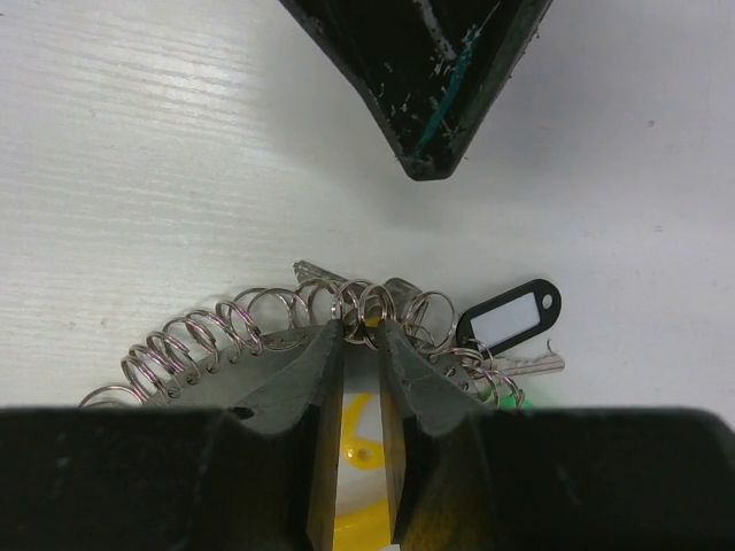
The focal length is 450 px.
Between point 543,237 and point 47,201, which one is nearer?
point 47,201

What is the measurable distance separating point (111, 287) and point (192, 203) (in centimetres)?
4.0

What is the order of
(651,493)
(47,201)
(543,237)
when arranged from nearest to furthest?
1. (651,493)
2. (47,201)
3. (543,237)

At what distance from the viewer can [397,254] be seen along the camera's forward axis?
167 millimetres

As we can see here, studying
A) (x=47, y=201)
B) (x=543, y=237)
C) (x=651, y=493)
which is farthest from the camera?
(x=543, y=237)

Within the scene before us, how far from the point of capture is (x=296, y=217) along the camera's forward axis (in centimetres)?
15.9

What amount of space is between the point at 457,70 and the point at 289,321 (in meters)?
0.105

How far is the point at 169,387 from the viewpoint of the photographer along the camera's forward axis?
156 millimetres

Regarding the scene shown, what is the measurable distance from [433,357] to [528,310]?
46 millimetres

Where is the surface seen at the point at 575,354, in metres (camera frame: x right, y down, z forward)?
(0.087, 0.032, 0.187)

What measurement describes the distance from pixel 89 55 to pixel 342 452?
0.163 meters

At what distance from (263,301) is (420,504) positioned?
11.2 cm

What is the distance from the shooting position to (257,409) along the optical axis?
0.075m

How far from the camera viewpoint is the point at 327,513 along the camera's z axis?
0.293ft

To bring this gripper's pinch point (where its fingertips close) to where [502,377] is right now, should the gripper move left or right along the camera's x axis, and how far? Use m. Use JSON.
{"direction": "right", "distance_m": 0.054}

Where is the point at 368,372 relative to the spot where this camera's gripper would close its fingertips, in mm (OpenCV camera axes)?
(2, 19, 20)

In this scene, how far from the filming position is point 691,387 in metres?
0.200

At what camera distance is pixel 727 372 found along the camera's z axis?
0.662 feet

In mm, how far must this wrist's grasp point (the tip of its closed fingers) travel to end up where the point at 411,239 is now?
40

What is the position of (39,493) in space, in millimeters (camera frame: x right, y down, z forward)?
(-22, 15, 30)

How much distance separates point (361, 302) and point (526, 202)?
76 millimetres

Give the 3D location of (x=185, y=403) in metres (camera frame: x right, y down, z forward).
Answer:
(-0.064, 0.045, 0.158)

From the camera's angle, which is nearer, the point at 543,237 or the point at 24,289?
the point at 24,289

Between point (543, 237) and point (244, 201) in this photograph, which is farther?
point (543, 237)

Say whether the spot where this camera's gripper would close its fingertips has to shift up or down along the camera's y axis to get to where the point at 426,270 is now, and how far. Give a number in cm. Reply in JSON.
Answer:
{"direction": "up", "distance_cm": 1.9}

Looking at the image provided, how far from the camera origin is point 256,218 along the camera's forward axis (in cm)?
15.7

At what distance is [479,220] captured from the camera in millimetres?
171
